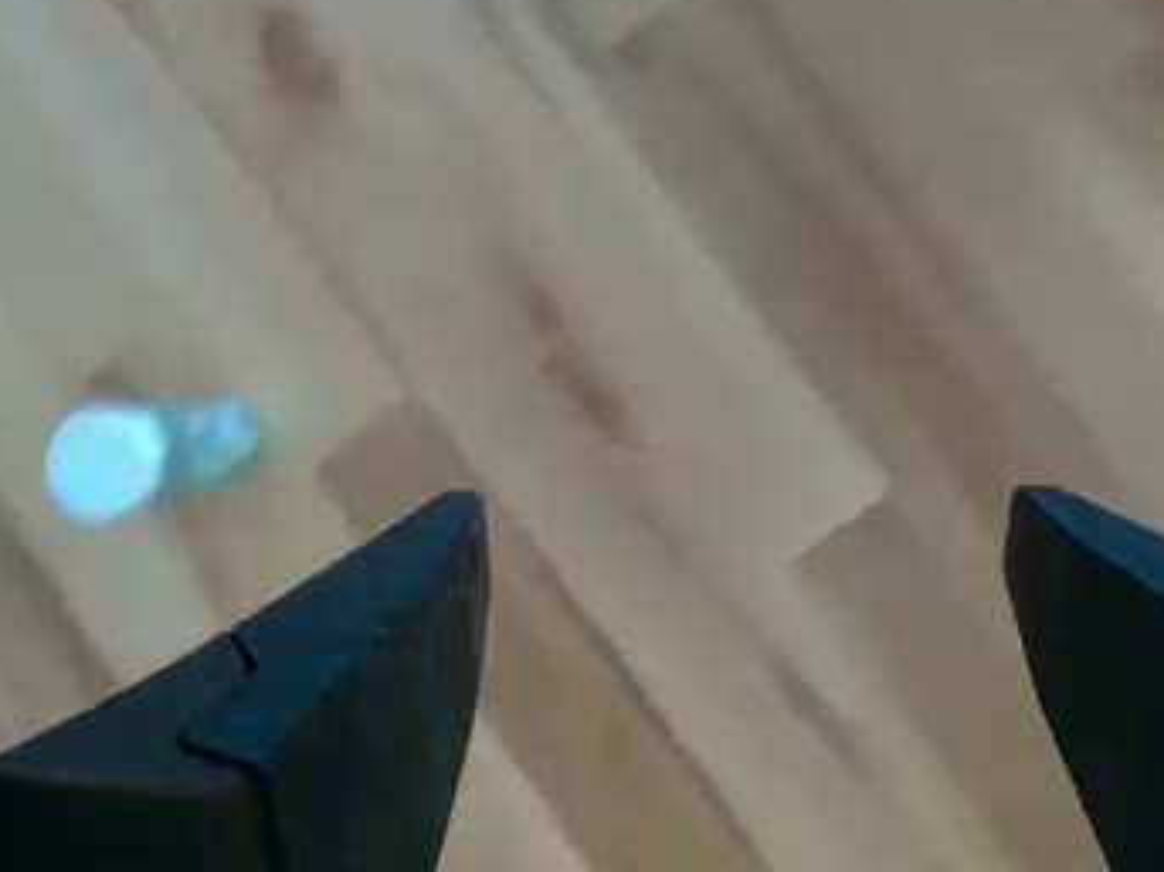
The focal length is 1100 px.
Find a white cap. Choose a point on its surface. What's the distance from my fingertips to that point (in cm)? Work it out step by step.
Where the fingertips would meet: at (766, 528), depth ≈ 10.9 cm
White cap: at (106, 466), depth ≈ 26.7 cm
Forward = object depth − fingertip depth = 26.7 − 10.9 = 15.8 cm
Right of the fingertips ≈ -14.5 cm
Down from the fingertips ≈ 1.2 cm
Straight-line distance = √(forward² + right² + down²) = √(15.8² + (-14.5)² + 1.2²) = 21.5 cm
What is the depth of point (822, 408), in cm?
30.3
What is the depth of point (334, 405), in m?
0.32
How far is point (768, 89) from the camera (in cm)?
30.3
